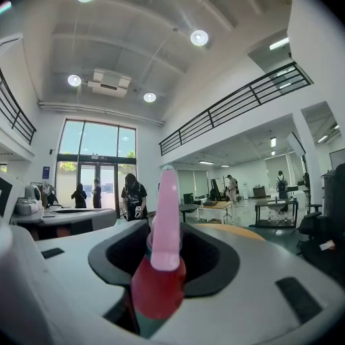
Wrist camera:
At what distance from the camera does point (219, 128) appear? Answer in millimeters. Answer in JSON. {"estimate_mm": 2433}
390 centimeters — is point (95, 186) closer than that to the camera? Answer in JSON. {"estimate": true}
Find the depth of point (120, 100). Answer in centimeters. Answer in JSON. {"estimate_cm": 374.7}
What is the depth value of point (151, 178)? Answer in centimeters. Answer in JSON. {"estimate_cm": 443.7}
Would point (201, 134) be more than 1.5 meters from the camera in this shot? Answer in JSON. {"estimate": true}
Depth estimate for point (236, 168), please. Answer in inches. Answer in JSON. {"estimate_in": 247.3}
